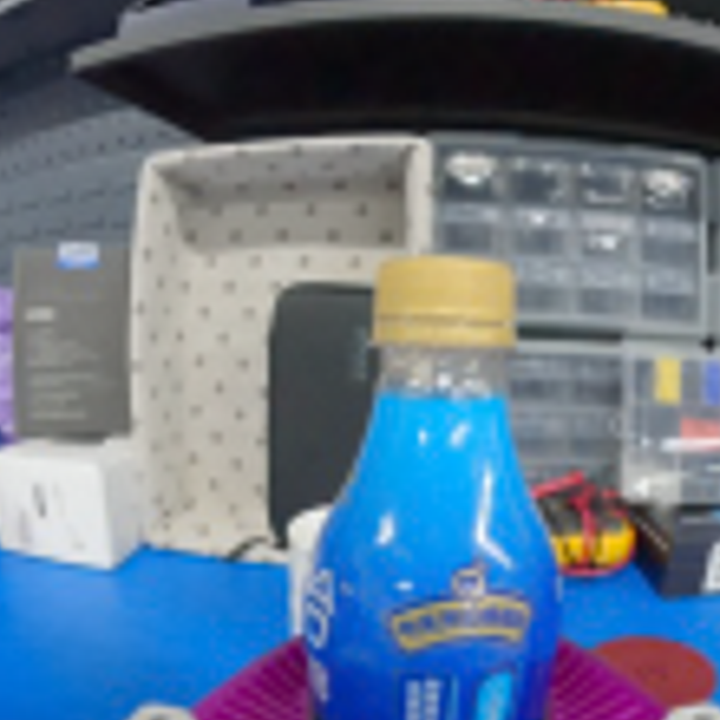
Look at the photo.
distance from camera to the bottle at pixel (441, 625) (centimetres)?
8.9
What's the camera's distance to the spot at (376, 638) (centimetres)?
9.2
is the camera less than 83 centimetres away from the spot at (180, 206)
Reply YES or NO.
YES
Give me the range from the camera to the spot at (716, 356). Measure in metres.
0.442
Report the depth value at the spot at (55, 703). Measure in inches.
9.8
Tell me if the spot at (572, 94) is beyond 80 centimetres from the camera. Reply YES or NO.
NO
